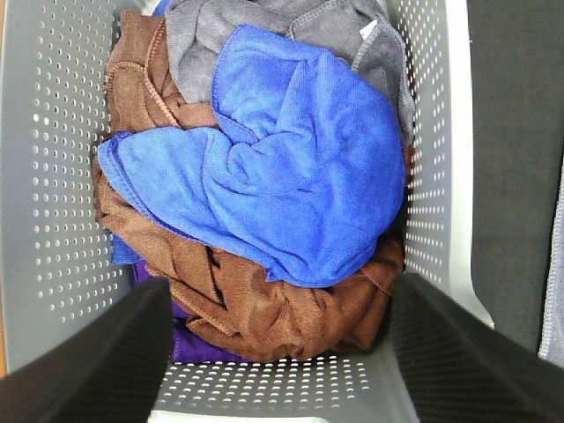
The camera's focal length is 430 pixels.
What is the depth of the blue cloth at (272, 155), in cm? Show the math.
Real size ≈ 17.4 cm
Edge pixels: (202, 242), (345, 65)
Size in the image = √((345 − 202)² + (242 − 65)²) = 228 px
Distance = focal length × real size ÷ size in the image = 430 × 17.4 ÷ 228 = 32.8 cm
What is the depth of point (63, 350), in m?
0.080
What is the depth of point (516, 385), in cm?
6.8
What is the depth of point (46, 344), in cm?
27.8
